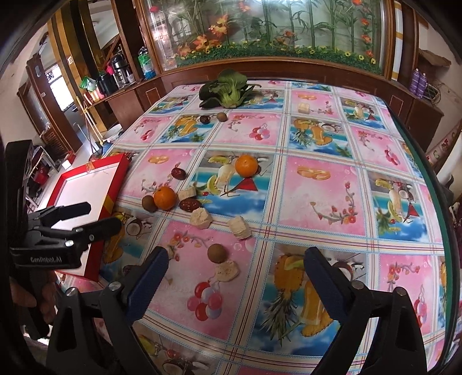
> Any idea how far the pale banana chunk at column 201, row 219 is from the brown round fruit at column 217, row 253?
roughly 5.1 centimeters
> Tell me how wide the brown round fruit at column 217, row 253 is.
roughly 2.2 centimeters
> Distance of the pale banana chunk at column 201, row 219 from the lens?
roughly 21.6 centimeters
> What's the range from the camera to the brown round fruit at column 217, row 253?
roughly 18.6 centimeters
